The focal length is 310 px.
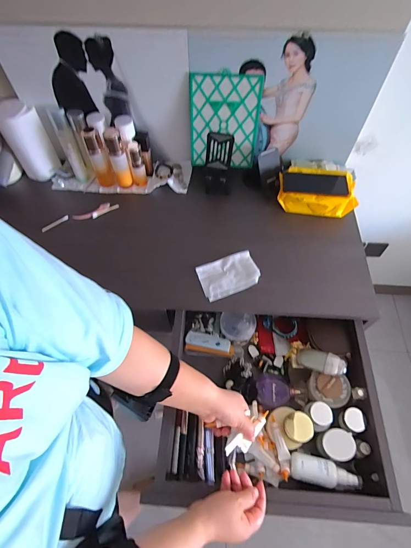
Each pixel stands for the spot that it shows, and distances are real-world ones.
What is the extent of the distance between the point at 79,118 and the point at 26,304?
71.4cm

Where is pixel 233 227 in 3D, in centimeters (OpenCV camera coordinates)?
(7.3, -12.0, 79.2)

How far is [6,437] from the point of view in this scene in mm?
239

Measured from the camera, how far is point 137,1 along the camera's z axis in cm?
53.1

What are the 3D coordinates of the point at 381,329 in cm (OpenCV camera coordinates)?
(88.6, 28.1, 154.2)

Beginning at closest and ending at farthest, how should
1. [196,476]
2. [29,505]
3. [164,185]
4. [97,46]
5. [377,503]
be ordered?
[29,505]
[377,503]
[196,476]
[97,46]
[164,185]

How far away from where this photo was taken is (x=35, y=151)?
2.728 ft

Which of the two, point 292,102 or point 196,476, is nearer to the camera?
point 196,476

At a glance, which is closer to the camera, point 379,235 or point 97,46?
point 97,46

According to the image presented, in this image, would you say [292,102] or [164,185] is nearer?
[292,102]

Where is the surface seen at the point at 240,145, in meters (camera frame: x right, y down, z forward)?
(0.093, -0.340, 0.808)

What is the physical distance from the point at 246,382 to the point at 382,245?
0.919 meters

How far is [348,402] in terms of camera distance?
2.056 ft

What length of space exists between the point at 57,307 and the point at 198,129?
651 mm

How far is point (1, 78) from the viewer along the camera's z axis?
2.512 ft

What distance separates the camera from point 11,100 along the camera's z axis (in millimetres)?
795

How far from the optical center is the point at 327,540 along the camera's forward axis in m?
1.116

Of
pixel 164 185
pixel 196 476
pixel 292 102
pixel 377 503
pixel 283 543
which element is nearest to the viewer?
pixel 377 503

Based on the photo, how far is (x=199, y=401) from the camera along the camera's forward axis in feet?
1.579

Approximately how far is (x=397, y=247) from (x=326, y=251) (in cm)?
67.3

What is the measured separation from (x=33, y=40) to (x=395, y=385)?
1866 mm

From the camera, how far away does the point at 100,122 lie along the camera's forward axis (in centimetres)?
78.5

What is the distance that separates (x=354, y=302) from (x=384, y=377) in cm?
111.4
